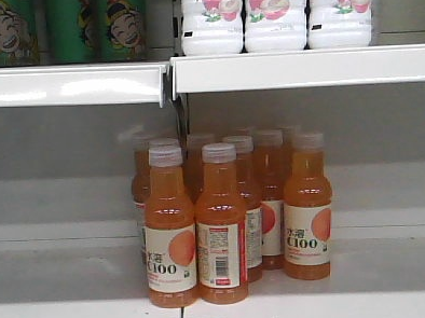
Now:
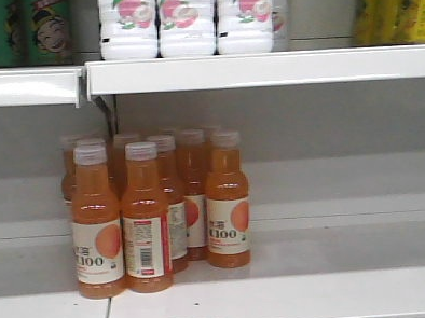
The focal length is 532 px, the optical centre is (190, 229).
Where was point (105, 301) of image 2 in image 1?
[176, 311]
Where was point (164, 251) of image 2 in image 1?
[240, 260]
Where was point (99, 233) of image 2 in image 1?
[173, 239]
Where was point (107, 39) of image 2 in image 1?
[190, 32]
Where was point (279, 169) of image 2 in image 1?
[363, 173]
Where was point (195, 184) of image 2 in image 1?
[272, 189]
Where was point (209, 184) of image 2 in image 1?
[289, 189]
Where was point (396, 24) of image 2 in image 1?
out of view
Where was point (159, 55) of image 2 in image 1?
[243, 50]
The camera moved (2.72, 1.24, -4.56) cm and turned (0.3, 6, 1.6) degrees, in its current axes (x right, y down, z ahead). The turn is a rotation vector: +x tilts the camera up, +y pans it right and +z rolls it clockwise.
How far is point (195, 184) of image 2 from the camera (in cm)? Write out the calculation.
Match in image 1: (272, 189)
Lens distortion: small
With the camera's turn undone = (272, 189) rotated by (-0.3, -6, -1.6) degrees = (215, 191)
Disparity in x = 215 - 195 = 20 px
Pixels from centre = 215 - 190 = 25 px
Depth = (focal length · move right - pixels from centre · move ahead) / disparity = (532 · 2.72 - 25 · (-4.56)) / 20 = (1447.04 - (-114)) / 20 = 1561.04 / 20 = 78.1 cm
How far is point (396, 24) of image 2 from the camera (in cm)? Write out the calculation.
Match in image 1: out of view, so can't triangulate
Estimated depth ≈ 69.8 cm
